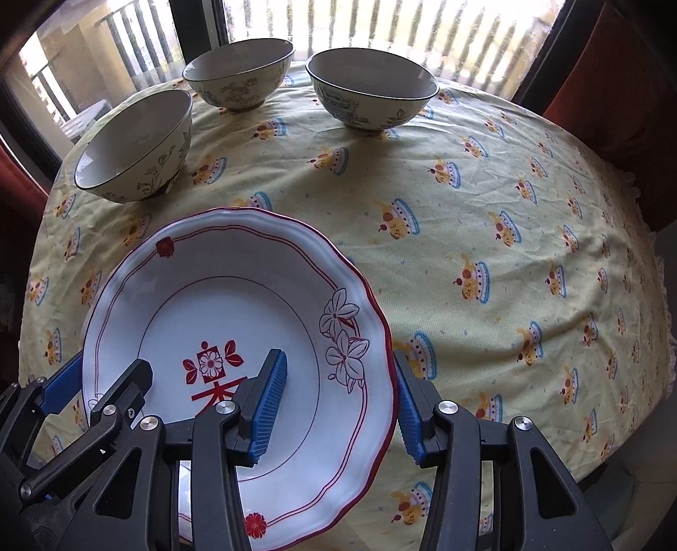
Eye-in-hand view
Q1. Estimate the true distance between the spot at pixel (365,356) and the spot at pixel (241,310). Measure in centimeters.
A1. 7.1 cm

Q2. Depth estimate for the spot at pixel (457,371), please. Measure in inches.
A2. 6.8 in

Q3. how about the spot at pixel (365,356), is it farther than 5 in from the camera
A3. nope

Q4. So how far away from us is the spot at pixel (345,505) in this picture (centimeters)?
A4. 7.3 cm

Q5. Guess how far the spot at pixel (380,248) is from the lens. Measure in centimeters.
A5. 20.1 cm

